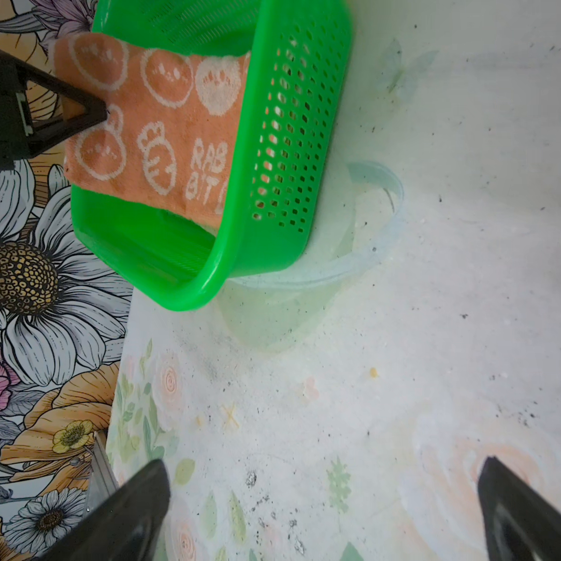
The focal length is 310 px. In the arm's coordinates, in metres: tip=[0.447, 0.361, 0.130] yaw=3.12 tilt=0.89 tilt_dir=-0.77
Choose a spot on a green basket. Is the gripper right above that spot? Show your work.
Green basket: at (305, 61)
Spot straight below the gripper: (453, 405)
Error right in the picture ~ -0.056 m
Error up in the picture ~ 0.188 m
Picture right, in the arm's axes = (cos(yaw), sin(yaw)) = (cos(3.12), sin(3.12)) = (-1.000, 0.022)
Picture up, in the arm's axes = (-sin(yaw), cos(yaw)) = (-0.022, -1.000)
Move = error right * picture right + error up * picture up = -0.056 * (-1.000, 0.022) + 0.188 * (-0.022, -1.000) = (0.052, -0.189) m
New position = tip + move = (0.447, 0.361) + (0.052, -0.189) = (0.499, 0.172) m
Distance to move = sqrt(0.052**2 + (-0.189)**2) = 0.196 m
Lined up (within 0.02 m)? 0.196 >= 0.02, so no
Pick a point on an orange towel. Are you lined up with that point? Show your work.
Orange towel: at (155, 156)
Spot straight below the gripper: (453, 405)
Error right in the picture ~ -0.235 m
Error up in the picture ~ 0.189 m
Picture right, in the arm's axes = (cos(yaw), sin(yaw)) = (cos(3.12), sin(3.12)) = (-1.000, 0.022)
Picture up, in the arm's axes = (-sin(yaw), cos(yaw)) = (-0.022, -1.000)
Move = error right * picture right + error up * picture up = -0.235 * (-1.000, 0.022) + 0.189 * (-0.022, -1.000) = (0.231, -0.194) m
New position = tip + move = (0.447, 0.361) + (0.231, -0.194) = (0.678, 0.167) m
Distance to move = sqrt(0.231**2 + (-0.194)**2) = 0.302 m
Lined up (within 0.02 m)? 0.302 >= 0.02, so no
